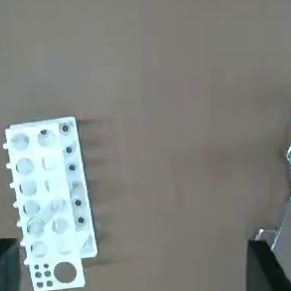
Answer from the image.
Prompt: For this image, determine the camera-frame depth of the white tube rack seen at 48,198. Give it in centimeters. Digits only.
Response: 50.4

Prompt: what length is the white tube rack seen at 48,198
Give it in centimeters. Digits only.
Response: 22.8

